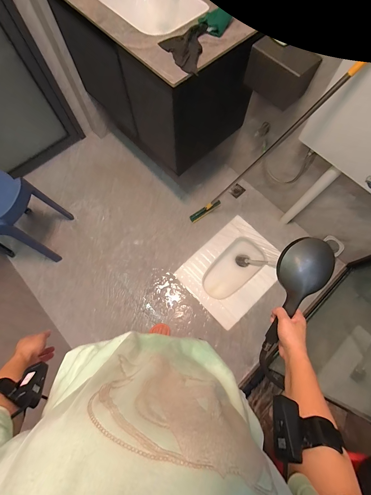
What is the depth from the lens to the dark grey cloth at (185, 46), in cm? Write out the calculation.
Opposite edges: (195, 24), (195, 75)
Actual size across the line of sight ≈ 15.7 cm
Apparent size = 75 - 24 = 51 px
Focal length ≈ 230 px
Distance from the camera = focal length · actual size / apparent size = 230 · 15.7 / 51 = 70.8 cm
